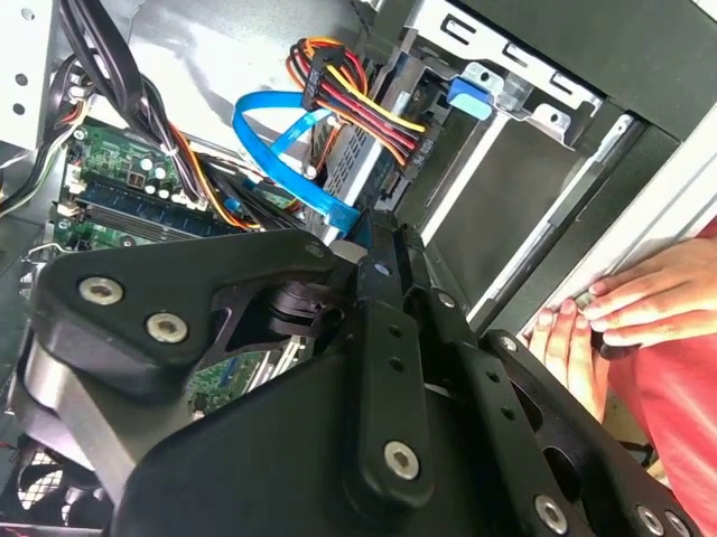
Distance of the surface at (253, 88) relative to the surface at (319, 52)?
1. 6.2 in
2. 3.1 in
1

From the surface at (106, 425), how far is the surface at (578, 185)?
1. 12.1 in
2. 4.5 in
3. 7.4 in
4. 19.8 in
3

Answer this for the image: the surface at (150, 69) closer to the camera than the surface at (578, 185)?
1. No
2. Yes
1

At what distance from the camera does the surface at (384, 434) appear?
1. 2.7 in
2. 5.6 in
1

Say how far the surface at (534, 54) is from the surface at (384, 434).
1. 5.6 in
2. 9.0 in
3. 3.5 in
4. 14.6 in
1

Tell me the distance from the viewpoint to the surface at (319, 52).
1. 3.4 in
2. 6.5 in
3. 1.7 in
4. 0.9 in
2

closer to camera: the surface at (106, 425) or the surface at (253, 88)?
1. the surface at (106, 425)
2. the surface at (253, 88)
1

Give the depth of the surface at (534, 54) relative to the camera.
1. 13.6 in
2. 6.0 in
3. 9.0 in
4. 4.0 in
2

